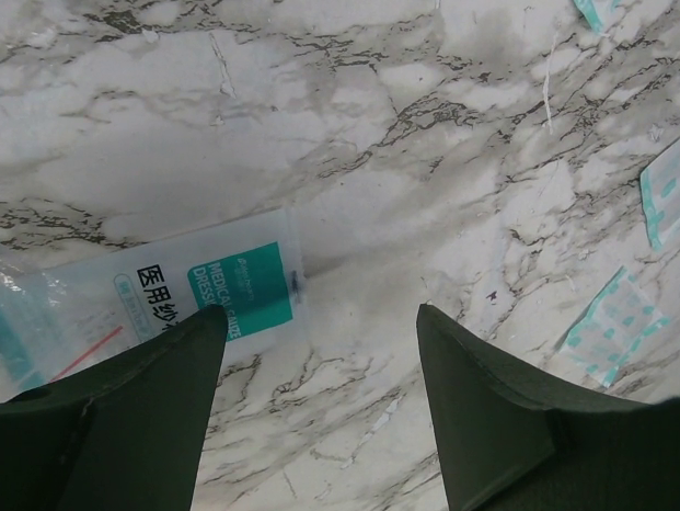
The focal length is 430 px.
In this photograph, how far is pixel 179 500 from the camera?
0.105 meters

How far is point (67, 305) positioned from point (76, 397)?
7.4cm

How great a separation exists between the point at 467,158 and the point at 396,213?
36 mm

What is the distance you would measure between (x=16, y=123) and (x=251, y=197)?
0.214ft

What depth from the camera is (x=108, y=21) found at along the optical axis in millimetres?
109

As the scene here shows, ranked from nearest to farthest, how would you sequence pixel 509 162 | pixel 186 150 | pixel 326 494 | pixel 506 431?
pixel 506 431
pixel 186 150
pixel 509 162
pixel 326 494

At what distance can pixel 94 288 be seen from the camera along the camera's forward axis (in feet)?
0.441

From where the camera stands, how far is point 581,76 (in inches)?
7.02

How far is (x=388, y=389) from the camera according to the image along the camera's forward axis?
217 millimetres

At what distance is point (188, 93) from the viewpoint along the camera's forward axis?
12.3 cm

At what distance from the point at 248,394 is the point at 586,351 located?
22.4cm

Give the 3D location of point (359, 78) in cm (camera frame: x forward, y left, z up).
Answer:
(14.1, -0.7, 5.8)

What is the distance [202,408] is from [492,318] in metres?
0.158

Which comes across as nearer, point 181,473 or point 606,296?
point 181,473

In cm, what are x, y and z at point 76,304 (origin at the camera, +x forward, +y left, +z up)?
(13.4, 8.3, -1.5)

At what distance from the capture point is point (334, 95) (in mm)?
140

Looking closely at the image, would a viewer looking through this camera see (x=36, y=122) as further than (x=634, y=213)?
No

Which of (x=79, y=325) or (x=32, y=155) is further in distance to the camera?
(x=79, y=325)

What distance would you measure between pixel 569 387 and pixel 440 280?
0.392 ft

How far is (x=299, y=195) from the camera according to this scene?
0.151m

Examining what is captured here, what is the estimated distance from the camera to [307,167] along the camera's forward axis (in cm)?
14.7

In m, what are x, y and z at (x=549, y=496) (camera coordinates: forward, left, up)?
(0.062, -0.031, -0.035)

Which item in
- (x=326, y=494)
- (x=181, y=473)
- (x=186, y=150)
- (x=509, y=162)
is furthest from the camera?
(x=326, y=494)
